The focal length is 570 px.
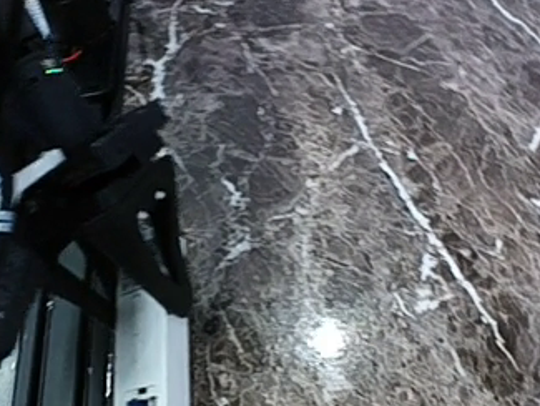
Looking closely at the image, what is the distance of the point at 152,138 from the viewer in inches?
10.26

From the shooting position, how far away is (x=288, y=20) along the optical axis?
0.538 meters

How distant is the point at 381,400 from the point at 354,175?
0.541 ft

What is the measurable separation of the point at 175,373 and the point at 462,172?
257 mm

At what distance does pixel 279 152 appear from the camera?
423 mm

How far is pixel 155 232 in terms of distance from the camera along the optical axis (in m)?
0.285

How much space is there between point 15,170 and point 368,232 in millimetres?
229

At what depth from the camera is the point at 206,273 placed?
356 mm

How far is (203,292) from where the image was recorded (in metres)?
0.347

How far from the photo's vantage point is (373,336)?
1.071ft

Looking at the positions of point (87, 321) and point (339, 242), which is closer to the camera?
point (87, 321)

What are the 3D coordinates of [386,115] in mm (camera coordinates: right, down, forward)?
(94, -69, 447)

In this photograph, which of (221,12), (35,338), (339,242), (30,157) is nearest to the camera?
(30,157)

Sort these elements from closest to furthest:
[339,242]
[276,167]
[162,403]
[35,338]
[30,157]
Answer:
1. [30,157]
2. [162,403]
3. [35,338]
4. [339,242]
5. [276,167]

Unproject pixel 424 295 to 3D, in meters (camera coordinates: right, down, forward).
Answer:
(0.097, 0.055, 0.344)

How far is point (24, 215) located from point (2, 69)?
0.067 metres

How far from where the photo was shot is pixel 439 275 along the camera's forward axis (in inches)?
13.89

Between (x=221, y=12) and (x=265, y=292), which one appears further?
(x=221, y=12)

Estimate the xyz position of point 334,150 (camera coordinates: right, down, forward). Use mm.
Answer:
(49, -39, 423)

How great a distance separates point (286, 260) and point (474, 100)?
22.6 cm

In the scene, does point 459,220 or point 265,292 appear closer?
point 265,292

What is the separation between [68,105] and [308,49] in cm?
30.8

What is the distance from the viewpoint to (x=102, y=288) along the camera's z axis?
304 mm
